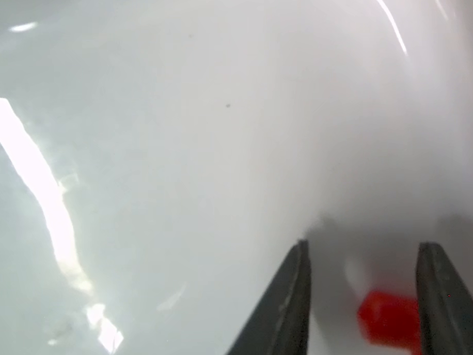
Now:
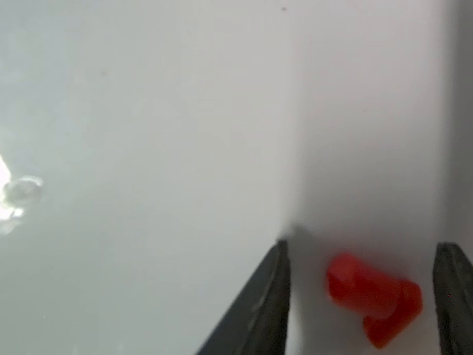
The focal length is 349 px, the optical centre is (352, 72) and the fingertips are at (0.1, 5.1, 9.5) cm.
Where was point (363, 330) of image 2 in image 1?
out of view
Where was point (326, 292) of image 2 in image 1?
[361, 336]
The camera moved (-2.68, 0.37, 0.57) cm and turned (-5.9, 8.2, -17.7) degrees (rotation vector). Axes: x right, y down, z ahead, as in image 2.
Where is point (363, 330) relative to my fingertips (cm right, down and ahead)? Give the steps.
Same point in image 1: out of view, so can't triangulate
Depth ≈ 11.3 cm
Right of the camera ≈ 0.3 cm
Down from the camera ≈ 7.8 cm
From the fingertips = (right, down, depth) − fingertips = (0.3, 7.8, 11.3) − (0.1, 5.1, 9.5) = (0.2, 2.7, 1.8) cm
Between the fingers? no
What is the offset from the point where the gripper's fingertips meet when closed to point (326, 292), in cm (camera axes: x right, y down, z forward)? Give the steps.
Same point in image 1: (361, 336)
Lens distortion: small
Corrected for the turn = (361, 336) rotated by (5.9, -8.2, 17.7) degrees = (241, 272)
Parallax in x = 241 − 326 = -85 px
Pixels from centre = 241 − 352 = -111 px
Depth = (focal length × move right − pixels from centre × move ahead) ÷ parallax = (349 × (-2.68) − (-111) × 0.57) ÷ (-85) = (-935.32 − (-63.27)) ÷ (-85) = -872.05 ÷ (-85) = 10.3 cm
Right of the camera ≈ -0.8 cm
Down from the camera ≈ 6.1 cm
From the fingertips = (right, down, depth) − fingertips = (-0.8, 6.1, 10.3) − (0.1, 5.1, 9.5) = (-0.9, 1.0, 0.8) cm
Between the fingers? maybe
